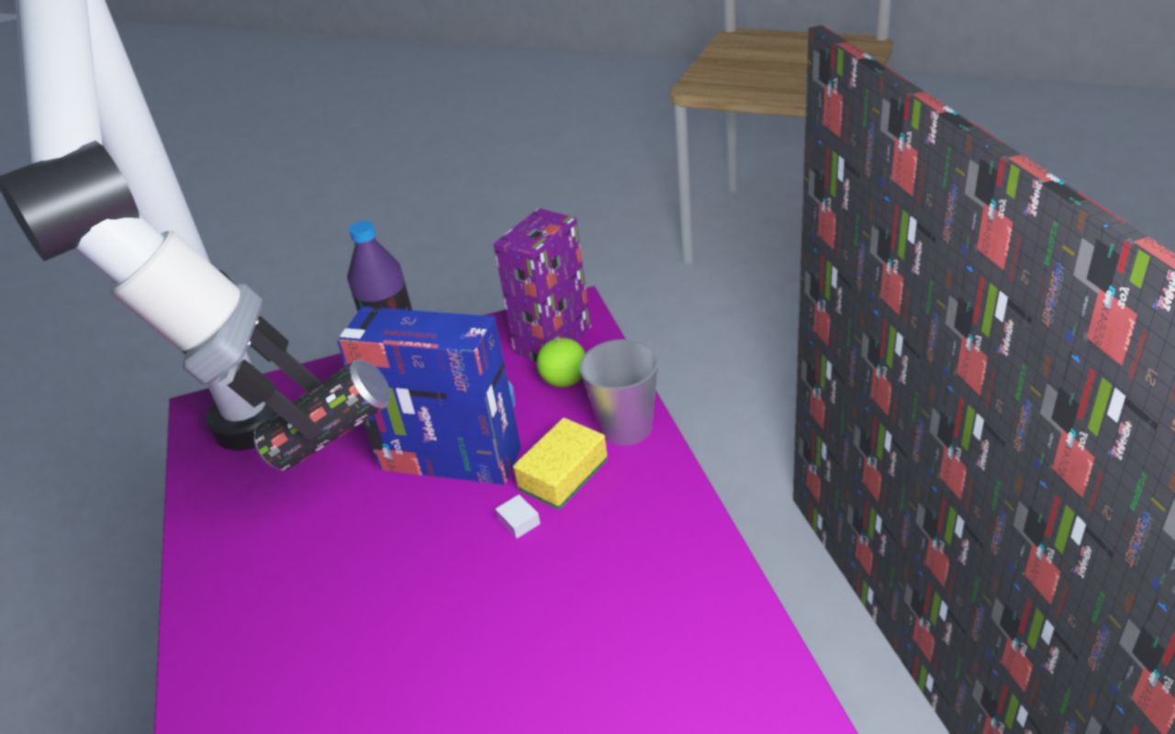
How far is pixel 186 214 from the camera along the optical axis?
1072 mm

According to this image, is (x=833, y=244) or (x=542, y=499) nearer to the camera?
(x=542, y=499)

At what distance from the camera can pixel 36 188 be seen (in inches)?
30.25

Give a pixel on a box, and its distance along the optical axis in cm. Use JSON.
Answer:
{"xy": [437, 393], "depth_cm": 106.9}

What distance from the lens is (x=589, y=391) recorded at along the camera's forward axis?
1.127 metres

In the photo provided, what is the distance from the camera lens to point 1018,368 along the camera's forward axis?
1064 mm

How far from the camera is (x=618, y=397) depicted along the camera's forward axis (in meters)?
1.108

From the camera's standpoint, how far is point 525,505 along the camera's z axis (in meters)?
1.088

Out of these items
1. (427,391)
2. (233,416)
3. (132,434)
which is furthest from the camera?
(132,434)

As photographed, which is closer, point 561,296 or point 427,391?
point 427,391

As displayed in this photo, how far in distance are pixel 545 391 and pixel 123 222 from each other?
0.576m

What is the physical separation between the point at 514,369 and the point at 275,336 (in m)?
0.416

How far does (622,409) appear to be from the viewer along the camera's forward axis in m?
1.123

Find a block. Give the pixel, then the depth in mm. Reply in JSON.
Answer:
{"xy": [518, 516], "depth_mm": 1077}

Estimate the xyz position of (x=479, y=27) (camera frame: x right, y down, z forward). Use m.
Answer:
(-0.421, -1.329, 3.868)

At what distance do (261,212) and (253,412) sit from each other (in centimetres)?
194.6

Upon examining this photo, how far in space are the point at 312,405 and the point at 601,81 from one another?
110.19 inches

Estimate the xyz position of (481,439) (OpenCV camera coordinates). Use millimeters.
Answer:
(-118, 81, 1099)

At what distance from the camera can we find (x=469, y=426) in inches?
42.90
